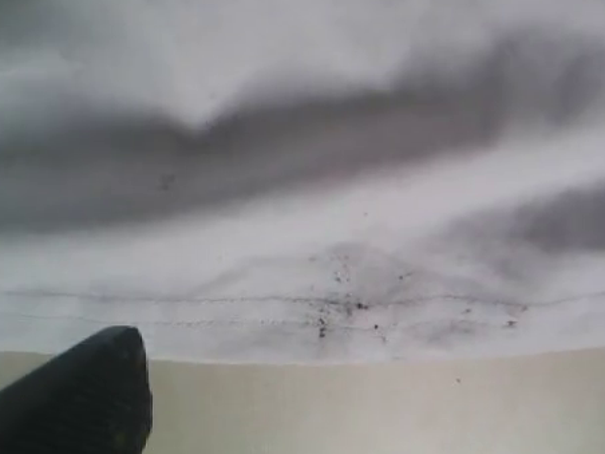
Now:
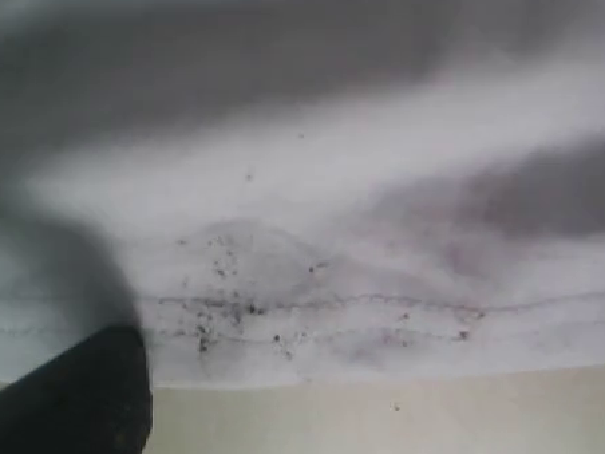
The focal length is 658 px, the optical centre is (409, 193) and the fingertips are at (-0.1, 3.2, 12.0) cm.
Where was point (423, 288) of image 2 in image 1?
[481, 289]
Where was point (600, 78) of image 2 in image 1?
out of view
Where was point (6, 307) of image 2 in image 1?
[187, 306]
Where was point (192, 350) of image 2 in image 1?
[313, 336]
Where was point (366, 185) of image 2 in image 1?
[443, 217]
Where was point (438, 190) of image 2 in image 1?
[494, 219]
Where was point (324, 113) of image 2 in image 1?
[416, 168]
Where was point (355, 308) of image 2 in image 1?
[431, 305]
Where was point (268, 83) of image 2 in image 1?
[378, 150]
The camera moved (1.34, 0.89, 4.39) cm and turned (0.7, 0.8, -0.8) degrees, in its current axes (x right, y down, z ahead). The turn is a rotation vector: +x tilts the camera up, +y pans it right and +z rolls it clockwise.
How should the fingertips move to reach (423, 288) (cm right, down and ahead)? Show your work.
In image 1: (481, 289)
Lens distortion: small
Corrected for the turn = (481, 289) rotated by (-0.7, -0.8, 0.8) degrees = (470, 298)
Disparity in x = 470 - 423 = 47 px
Pixels from centre = 470 - 409 = 61 px
Depth = (focal length × move right - pixels from centre × move ahead) / disparity = (658 × 1.34 - 61 × 4.39) / 47 = (881.72 - 267.79) / 47 = 613.93 / 47 = 13.1 cm
Right of the camera = (x - centre x) × depth / focal length = (423 - 409) × 13.1 / 658 = 0.3 cm
Down from the camera = (y - centre y) × depth / focal length = (288 - 193) × 13.1 / 658 = 1.9 cm
From the fingertips = (right, down, depth) - fingertips = (0.3, 1.9, 13.1) - (-0.1, 3.2, 12.0) = (0.4, -1.3, 1.1) cm
Between the fingers? maybe
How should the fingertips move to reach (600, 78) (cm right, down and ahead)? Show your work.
In image 1: out of view, so can't triangulate
Depth by eye ≈ 11.0 cm
Right of the camera = (x - centre x) × depth / focal length = (600 - 409) × 11.0 / 658 = 3.2 cm
Down from the camera = (y - centre y) × depth / focal length = (78 - 193) × 11.0 / 658 = -1.9 cm
From the fingertips = (right, down, depth) - fingertips = (3.2, -1.9, 11.0) - (-0.1, 3.2, 12.0) = (3.3, -5.1, -1.0) cm
Between the fingers? no
